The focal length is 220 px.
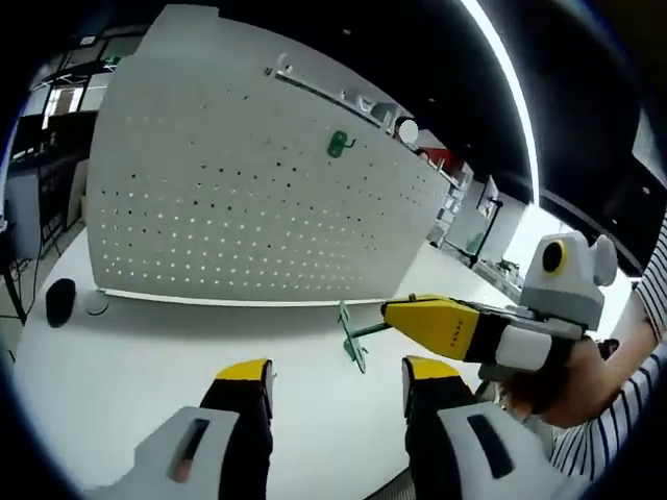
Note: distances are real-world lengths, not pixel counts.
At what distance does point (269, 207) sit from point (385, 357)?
346 millimetres

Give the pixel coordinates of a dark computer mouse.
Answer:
(59, 299)

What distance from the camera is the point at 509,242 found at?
4024 millimetres

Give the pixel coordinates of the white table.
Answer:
[125, 344]

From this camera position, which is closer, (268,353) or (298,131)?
(298,131)

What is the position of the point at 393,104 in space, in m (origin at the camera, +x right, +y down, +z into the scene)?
(0.765, -2.027, 2.371)

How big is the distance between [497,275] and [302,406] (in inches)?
127.82

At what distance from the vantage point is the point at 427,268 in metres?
1.124

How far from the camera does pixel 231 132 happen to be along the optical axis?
9.08 inches

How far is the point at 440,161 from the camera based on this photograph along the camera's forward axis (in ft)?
10.840

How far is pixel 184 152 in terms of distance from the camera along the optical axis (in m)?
0.211

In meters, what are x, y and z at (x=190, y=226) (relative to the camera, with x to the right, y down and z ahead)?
(-0.208, -0.043, 0.264)

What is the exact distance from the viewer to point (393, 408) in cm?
28.6

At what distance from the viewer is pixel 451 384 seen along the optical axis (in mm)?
73

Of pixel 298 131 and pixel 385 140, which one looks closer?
pixel 298 131

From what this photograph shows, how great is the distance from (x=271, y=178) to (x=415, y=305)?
0.877 feet

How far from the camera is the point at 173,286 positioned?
29.0 centimetres

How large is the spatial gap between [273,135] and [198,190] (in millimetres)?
126

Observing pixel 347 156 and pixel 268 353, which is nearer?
pixel 268 353

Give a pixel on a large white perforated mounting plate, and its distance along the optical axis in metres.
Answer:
(208, 208), 0.268 metres
